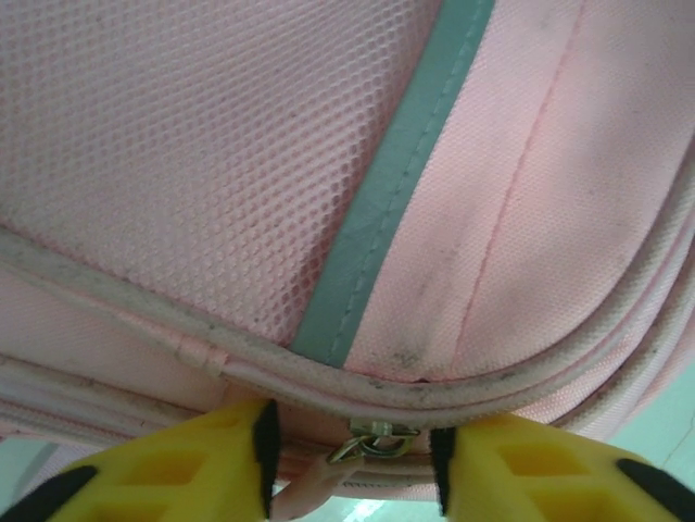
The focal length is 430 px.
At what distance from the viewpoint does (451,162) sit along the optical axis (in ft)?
0.264

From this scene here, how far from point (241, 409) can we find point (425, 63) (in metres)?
0.075

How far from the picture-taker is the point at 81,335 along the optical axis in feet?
0.260

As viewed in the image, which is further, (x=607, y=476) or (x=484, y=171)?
(x=484, y=171)

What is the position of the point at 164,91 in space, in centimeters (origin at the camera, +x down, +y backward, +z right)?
(-3.0, -7.4, -3.2)

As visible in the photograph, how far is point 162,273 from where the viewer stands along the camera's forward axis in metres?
0.073

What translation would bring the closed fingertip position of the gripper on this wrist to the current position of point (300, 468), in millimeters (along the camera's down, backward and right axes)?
(12, -3, -12)

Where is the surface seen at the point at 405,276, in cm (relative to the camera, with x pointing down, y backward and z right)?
(0.3, -7.9, 1.1)

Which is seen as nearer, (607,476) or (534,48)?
(607,476)

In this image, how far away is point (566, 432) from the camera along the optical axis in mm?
72

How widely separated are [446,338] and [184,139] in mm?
60

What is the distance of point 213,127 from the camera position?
0.249ft

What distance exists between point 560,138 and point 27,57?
98mm

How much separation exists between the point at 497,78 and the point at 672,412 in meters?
0.217

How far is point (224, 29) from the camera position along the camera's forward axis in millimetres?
77

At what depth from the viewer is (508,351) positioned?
0.081 metres

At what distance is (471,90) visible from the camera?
0.081 m

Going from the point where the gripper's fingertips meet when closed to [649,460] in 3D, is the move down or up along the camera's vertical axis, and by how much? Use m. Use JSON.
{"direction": "down", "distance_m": 0.064}

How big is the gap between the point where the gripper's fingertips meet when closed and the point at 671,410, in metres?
0.204

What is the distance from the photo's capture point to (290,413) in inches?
3.51

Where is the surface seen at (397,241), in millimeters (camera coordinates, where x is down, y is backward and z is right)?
(-3, -79, 9)

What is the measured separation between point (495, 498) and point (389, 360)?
29 millimetres

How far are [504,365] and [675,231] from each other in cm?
4.7

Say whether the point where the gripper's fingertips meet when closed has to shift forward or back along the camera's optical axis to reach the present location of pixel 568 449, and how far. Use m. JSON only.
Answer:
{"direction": "back", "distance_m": 0.027}
